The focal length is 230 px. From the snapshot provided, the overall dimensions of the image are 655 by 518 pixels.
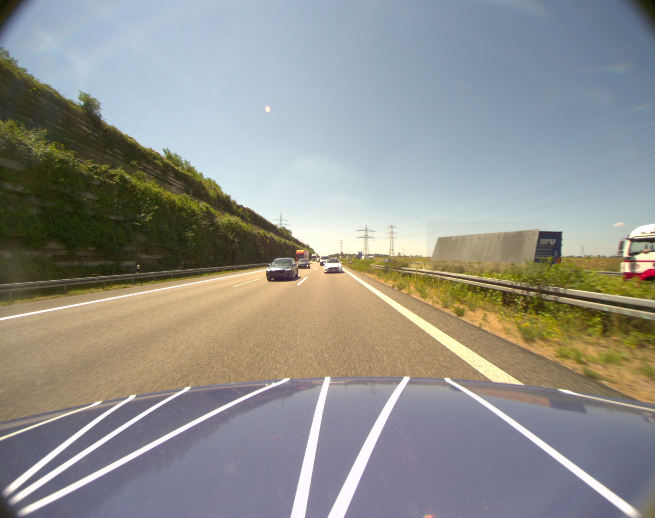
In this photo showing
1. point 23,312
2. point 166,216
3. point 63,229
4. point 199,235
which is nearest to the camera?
point 23,312

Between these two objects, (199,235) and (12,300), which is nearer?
(12,300)

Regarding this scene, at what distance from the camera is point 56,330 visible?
19.6 feet

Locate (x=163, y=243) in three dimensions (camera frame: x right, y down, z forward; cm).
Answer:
(-1613, -154, 2277)

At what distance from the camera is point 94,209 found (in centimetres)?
1670

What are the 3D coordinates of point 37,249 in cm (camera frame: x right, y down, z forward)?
(-1632, -52, 1307)

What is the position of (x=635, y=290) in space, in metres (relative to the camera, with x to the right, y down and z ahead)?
(5.41, 0.55, 4.10)

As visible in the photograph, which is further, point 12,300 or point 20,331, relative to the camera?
point 12,300

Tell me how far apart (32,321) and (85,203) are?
13.1 m

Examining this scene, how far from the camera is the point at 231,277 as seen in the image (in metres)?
22.5

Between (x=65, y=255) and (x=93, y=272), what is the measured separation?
5.86ft

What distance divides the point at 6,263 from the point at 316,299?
1590 cm

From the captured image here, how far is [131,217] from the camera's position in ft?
63.4

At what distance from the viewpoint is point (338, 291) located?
11.4 m

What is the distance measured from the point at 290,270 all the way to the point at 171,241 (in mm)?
15583

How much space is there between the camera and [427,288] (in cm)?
1071

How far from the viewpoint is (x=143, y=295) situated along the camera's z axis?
11.6 metres

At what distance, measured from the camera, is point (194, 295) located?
11.3 metres

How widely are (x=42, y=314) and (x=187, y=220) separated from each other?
72.5 feet

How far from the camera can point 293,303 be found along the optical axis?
858 centimetres

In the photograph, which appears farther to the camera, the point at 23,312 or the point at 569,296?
the point at 23,312

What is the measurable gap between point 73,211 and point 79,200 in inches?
31.6

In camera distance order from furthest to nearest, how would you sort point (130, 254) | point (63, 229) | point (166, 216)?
point (166, 216)
point (130, 254)
point (63, 229)
